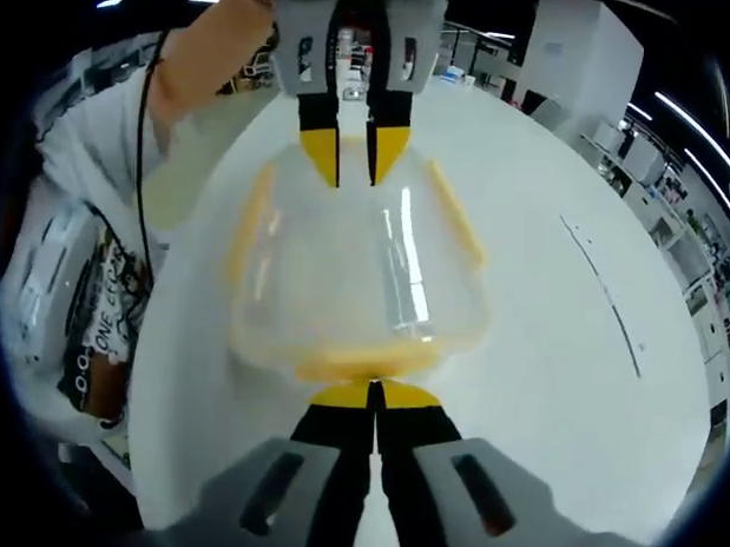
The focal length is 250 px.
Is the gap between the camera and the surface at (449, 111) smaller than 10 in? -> No
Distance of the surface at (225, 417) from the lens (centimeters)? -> 13.5 cm.
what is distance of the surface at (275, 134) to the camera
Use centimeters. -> Looks like 39.6 cm.
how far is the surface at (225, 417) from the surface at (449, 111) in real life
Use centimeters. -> About 82.9 cm, straight-line.
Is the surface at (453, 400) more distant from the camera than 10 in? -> No
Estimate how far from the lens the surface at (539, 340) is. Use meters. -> Close to 0.188 m.
